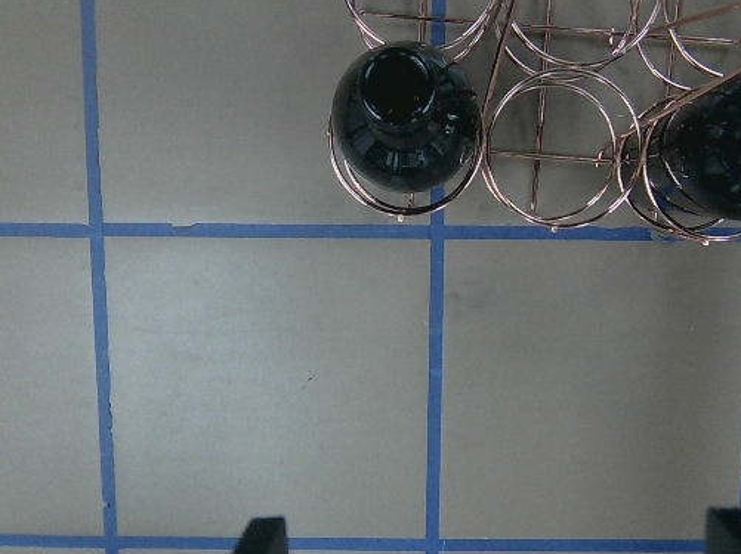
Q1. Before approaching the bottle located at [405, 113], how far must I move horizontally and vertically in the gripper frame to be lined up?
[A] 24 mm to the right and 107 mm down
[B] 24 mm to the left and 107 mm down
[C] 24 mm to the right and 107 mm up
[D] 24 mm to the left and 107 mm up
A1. [D]

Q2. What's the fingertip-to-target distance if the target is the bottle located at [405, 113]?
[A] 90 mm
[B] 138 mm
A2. [B]

